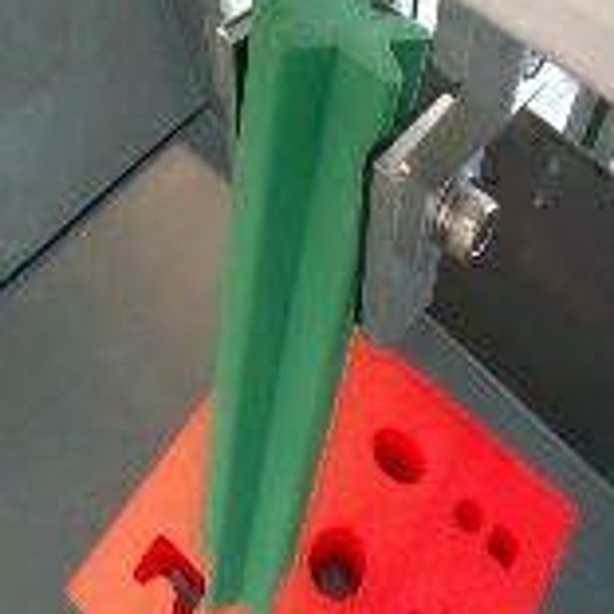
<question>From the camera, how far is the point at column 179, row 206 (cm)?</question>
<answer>55.9</answer>
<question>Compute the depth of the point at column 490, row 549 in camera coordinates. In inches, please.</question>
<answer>15.7</answer>
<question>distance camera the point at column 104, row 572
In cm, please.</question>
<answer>36.5</answer>
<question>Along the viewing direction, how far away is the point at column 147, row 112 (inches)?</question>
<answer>22.9</answer>
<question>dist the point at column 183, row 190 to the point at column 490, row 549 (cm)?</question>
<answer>35.0</answer>
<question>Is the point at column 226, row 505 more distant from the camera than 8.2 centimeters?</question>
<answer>yes</answer>
